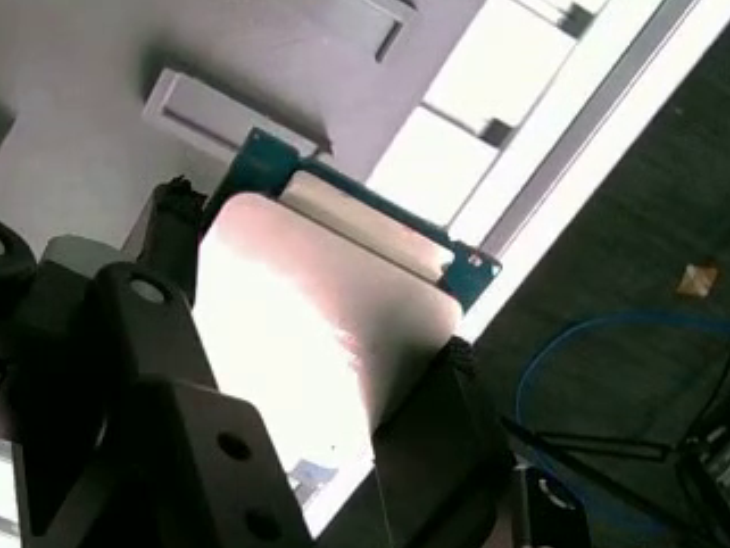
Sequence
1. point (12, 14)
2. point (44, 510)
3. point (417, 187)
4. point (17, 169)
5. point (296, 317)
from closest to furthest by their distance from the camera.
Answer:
point (44, 510), point (296, 317), point (12, 14), point (17, 169), point (417, 187)

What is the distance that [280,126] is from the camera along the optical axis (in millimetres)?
280

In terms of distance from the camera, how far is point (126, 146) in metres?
0.284

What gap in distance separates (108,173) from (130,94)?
0.090 ft

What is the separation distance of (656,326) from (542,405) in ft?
0.666

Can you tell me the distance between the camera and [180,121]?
0.272 metres

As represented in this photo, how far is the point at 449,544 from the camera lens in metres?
0.126

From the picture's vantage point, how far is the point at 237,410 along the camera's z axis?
0.093 metres

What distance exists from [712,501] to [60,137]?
1235mm

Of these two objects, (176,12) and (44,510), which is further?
(176,12)

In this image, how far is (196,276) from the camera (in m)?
0.132

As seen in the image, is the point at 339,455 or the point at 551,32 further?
the point at 551,32

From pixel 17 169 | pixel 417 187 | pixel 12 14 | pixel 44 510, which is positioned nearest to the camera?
pixel 44 510

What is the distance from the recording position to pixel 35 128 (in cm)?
27.7

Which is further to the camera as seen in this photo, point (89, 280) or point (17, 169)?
point (17, 169)

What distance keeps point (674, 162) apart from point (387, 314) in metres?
1.205

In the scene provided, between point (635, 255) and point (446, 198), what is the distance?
108.2 centimetres

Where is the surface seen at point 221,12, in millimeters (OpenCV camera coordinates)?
(-42, -76, 268)

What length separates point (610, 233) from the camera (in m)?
1.317

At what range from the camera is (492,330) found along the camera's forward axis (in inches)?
54.06

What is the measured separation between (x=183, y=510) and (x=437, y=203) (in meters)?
0.246

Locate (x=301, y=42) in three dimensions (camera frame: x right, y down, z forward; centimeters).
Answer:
(-2.0, -6.9, 27.6)

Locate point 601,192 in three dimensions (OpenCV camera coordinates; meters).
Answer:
(0.312, -0.106, 1.286)
